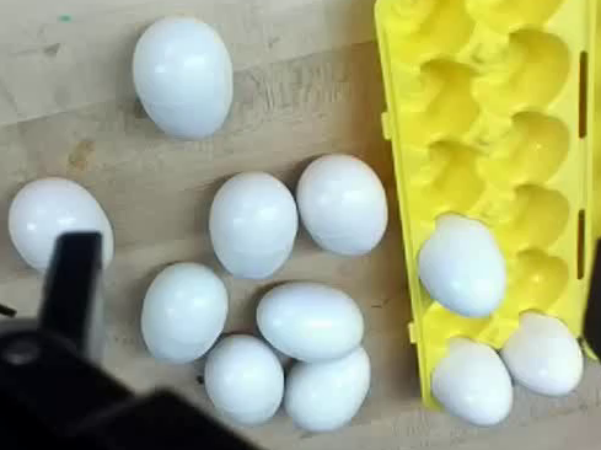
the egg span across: 4.6 cm.
